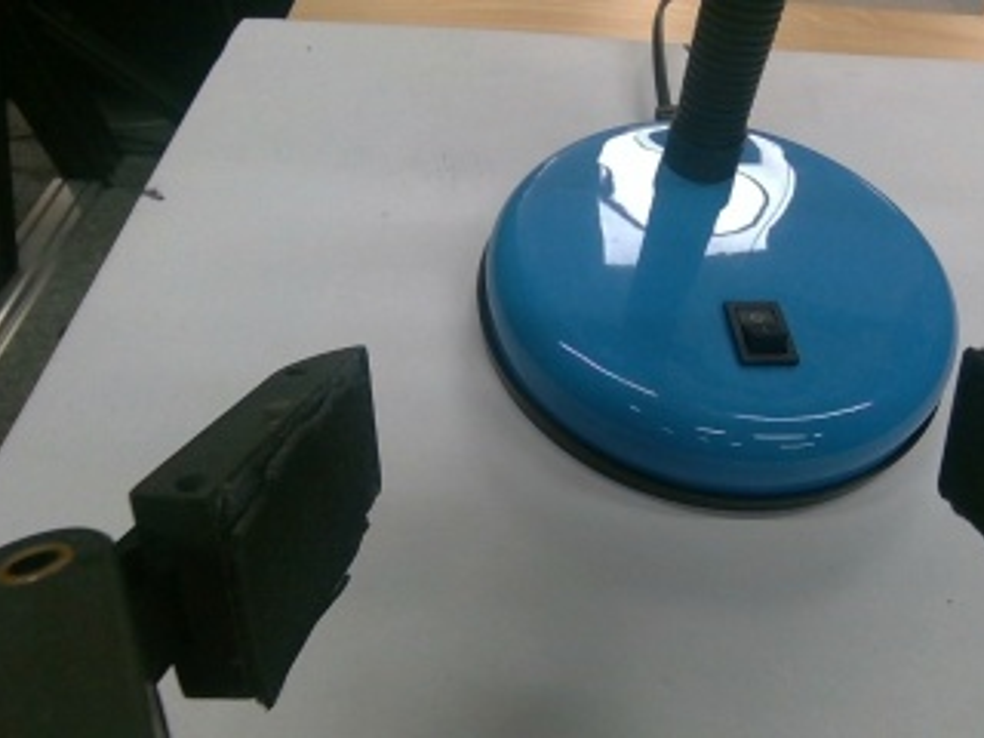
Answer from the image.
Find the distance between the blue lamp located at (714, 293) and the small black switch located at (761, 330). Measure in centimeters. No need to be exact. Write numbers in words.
Two centimetres.
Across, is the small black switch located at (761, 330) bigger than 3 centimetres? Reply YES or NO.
NO.
